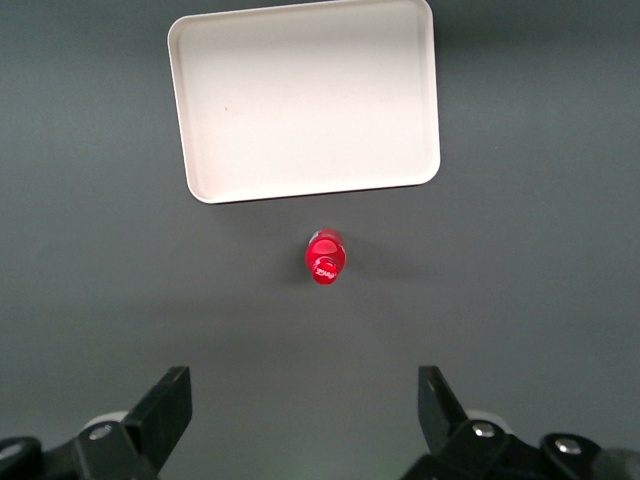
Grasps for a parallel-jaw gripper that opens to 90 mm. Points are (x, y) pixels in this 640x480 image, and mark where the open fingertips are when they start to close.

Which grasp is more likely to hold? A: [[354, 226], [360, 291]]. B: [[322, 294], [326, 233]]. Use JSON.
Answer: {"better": "B", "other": "misses"}

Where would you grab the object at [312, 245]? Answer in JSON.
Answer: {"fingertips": [[298, 242], [353, 282]]}

